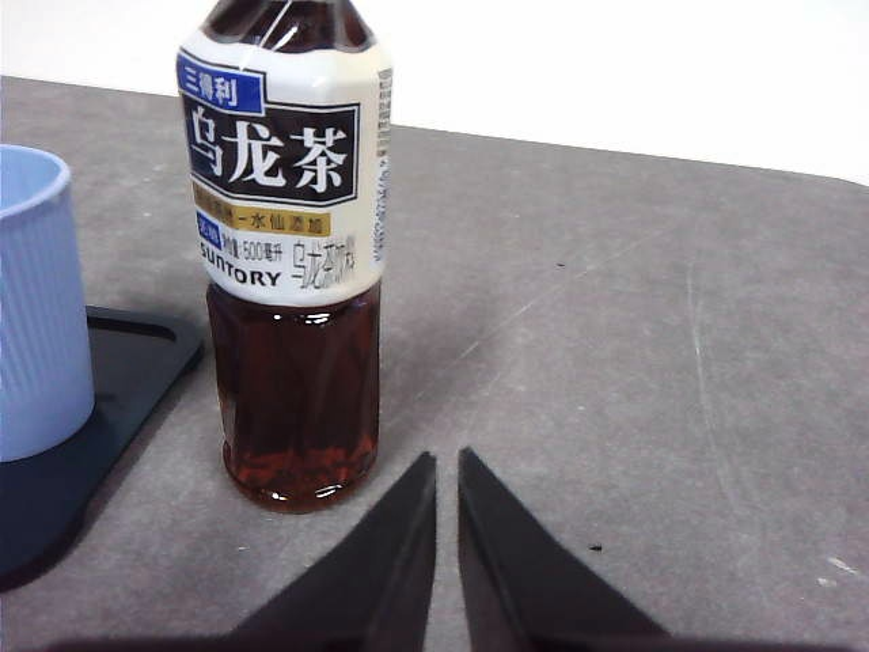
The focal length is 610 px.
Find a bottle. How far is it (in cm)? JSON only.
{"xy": [285, 80], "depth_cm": 15.4}
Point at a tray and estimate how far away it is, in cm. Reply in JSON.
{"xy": [140, 352], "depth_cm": 30.8}
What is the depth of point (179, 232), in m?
0.420
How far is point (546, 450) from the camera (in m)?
0.286
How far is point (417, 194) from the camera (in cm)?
51.7
